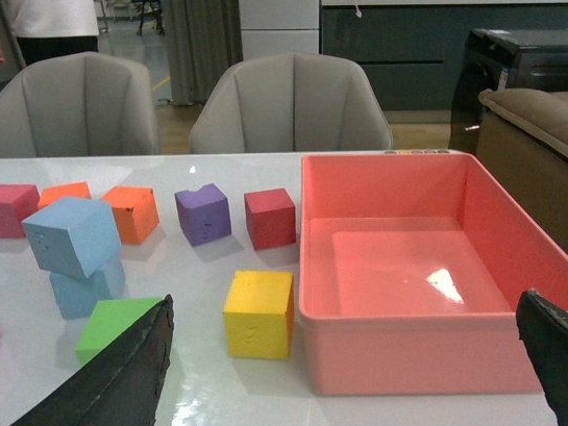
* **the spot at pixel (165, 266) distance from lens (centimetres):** 56
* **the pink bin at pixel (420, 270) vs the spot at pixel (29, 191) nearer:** pink bin at pixel (420, 270)
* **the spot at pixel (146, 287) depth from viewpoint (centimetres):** 52
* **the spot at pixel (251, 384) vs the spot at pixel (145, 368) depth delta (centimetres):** 30
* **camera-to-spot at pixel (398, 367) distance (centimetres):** 35
